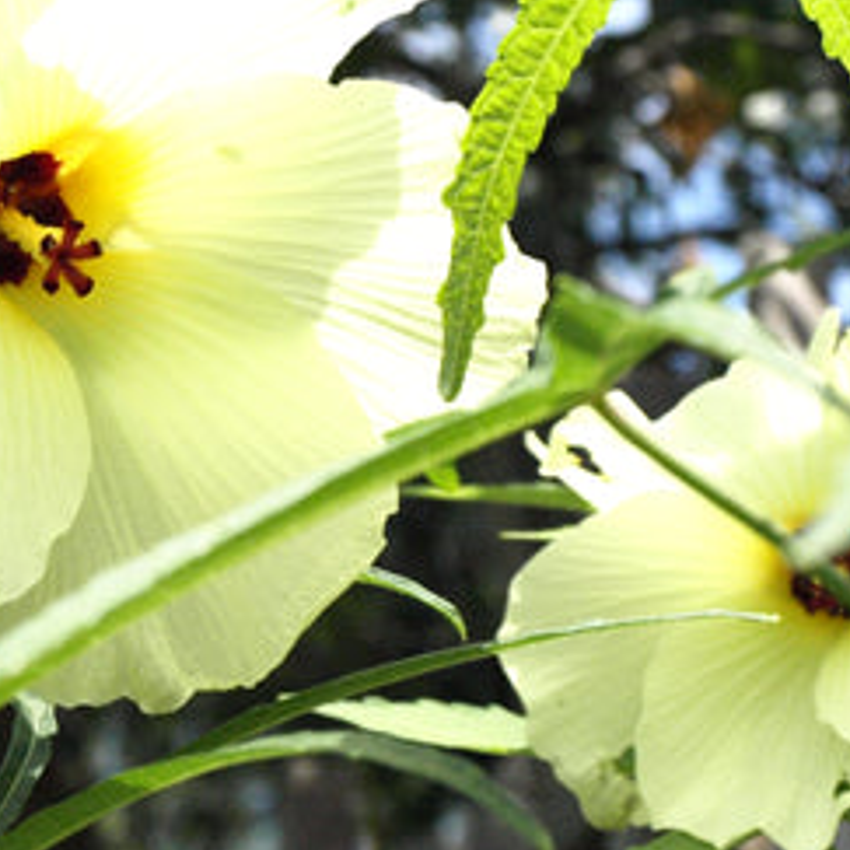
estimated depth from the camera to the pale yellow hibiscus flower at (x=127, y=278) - 58.3 cm
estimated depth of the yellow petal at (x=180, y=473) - 55.9 cm
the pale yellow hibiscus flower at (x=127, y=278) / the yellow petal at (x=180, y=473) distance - 3.9 cm
